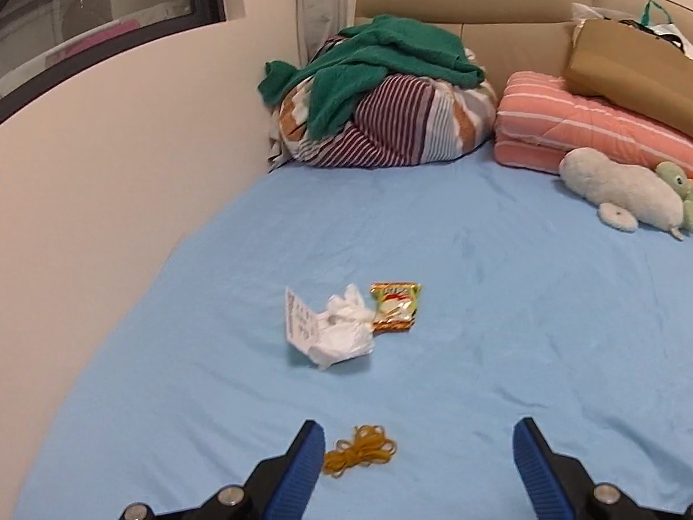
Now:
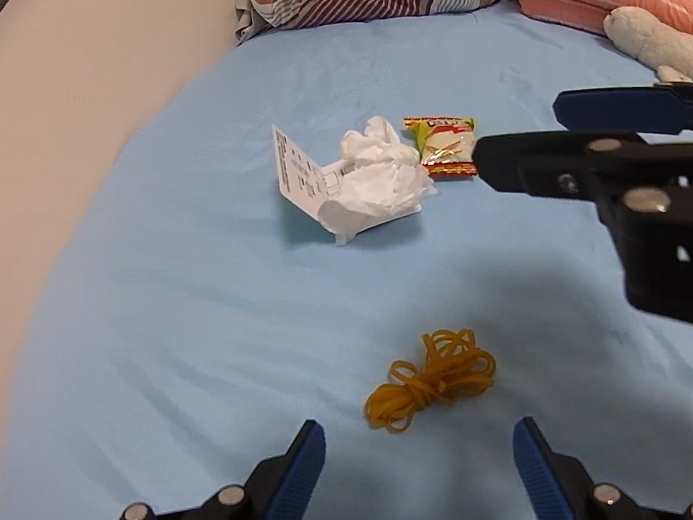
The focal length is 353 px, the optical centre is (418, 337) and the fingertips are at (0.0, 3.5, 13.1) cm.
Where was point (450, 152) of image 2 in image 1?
[393, 314]
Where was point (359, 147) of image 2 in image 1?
[338, 307]
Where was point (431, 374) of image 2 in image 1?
[355, 447]
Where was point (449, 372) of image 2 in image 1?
[365, 447]
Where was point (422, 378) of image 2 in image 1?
[351, 448]
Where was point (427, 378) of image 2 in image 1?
[353, 449]
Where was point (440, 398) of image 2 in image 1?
[360, 461]
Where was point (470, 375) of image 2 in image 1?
[378, 451]
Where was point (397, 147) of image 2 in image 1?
[360, 310]
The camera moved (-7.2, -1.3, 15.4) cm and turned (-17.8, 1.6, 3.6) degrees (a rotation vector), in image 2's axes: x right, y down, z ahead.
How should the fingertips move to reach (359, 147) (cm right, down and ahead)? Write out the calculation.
In image 1: (338, 307)
Lens distortion: too large to triangulate
Depth ≈ 24.2 cm
Right of the camera ≈ -4.5 cm
Down from the camera ≈ -14.6 cm
Offset = (right, down, depth) - fingertips = (-4.5, -14.6, 24.2) - (0.0, 3.5, 13.1) = (-4.5, -18.1, 11.1) cm
Between the fingers? no
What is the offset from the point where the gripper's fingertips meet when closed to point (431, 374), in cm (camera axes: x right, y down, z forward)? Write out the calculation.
In image 1: (355, 447)
Lens distortion: small
With the camera's turn undone = (355, 447) rotated by (17.8, -1.6, -3.6) degrees = (351, 338)
Disparity in x = 351 - 431 = -80 px
Pixels from centre = 351 - 418 = -67 px
Depth = (focal length * move right - pixels from centre * move ahead) / disparity = (353 * (-7.2) - (-67) * 15.4) / (-80) = (-2541.6 - (-1031.8)) / (-80) = -1509.8 / (-80) = 18.9 cm
Right of the camera = (x - centre x) * depth / focal length = (431 - 418) * 18.9 / 353 = 0.7 cm
Down from the camera = (y - centre y) * depth / focal length = (374 - 337) * 18.9 / 353 = 2.0 cm
Offset = (right, down, depth) - fingertips = (0.7, 2.0, 18.9) - (0.0, 3.5, 13.1) = (0.7, -1.5, 5.8) cm
Between the fingers? no
